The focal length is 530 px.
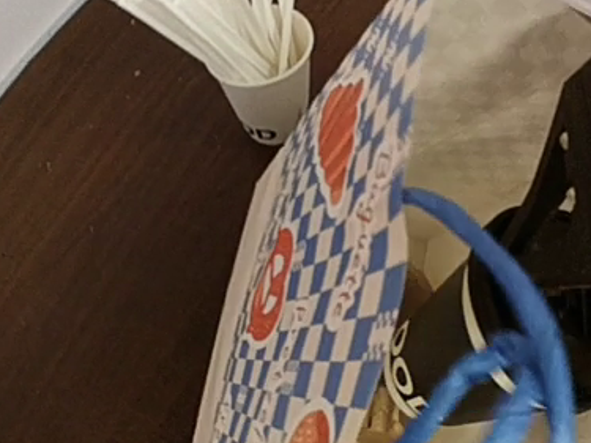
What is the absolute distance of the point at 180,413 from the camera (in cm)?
40.8

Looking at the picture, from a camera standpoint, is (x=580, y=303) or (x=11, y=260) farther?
(x=11, y=260)

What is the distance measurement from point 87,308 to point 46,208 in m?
0.120

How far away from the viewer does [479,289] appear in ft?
0.610

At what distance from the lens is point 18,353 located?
0.444m

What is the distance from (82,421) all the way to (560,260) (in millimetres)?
414

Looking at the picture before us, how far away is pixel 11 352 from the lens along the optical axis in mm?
445

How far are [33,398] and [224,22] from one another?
361 mm

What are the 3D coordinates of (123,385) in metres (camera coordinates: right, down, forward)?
(-0.148, 0.137, 0.422)

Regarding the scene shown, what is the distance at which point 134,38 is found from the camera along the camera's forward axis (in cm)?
57.8

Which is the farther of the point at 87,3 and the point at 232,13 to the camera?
the point at 87,3

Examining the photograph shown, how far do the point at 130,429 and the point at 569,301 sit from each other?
36.4cm

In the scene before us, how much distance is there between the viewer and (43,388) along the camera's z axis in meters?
0.428

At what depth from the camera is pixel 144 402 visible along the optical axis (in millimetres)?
414

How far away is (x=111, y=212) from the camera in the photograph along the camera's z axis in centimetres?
48.8

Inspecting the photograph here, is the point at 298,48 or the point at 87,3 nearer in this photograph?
the point at 298,48

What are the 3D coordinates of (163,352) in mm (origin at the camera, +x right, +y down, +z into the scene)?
(-113, 109, 429)
